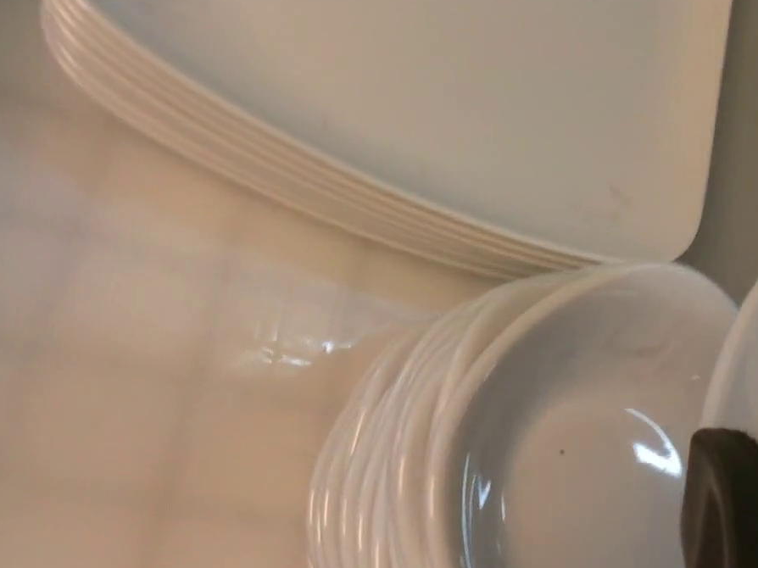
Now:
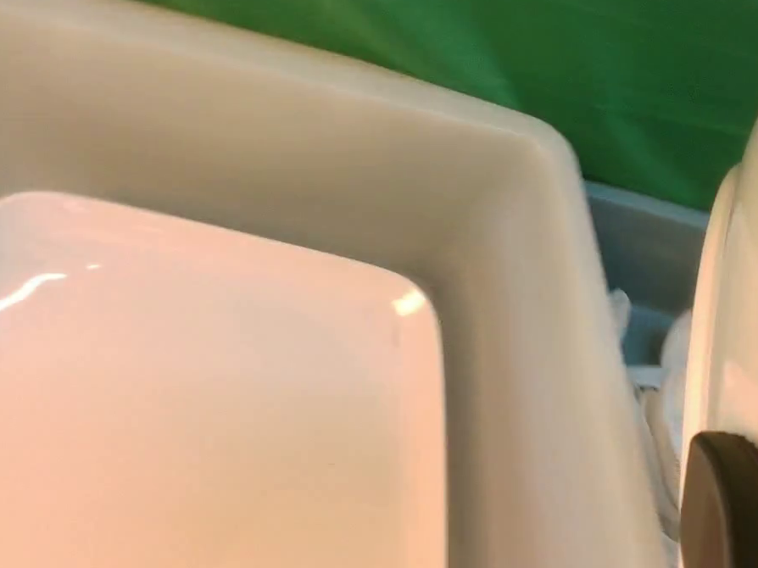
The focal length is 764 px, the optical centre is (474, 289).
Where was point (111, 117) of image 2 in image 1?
out of view
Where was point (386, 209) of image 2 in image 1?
out of view
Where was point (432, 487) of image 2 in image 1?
[691, 61]
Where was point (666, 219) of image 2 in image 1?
out of view
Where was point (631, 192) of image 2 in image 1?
out of view
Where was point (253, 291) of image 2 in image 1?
out of view
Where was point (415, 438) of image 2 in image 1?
[677, 2]
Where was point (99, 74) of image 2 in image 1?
out of view
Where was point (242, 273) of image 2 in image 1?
out of view
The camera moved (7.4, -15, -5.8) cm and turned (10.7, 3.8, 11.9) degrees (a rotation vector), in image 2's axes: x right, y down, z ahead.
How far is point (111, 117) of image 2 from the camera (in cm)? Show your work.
Match in image 1: out of view, so can't triangulate
Estimated depth ≈ 37.8 cm
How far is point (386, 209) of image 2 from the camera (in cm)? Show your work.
Match in image 1: out of view, so can't triangulate
Estimated depth ≈ 46.2 cm
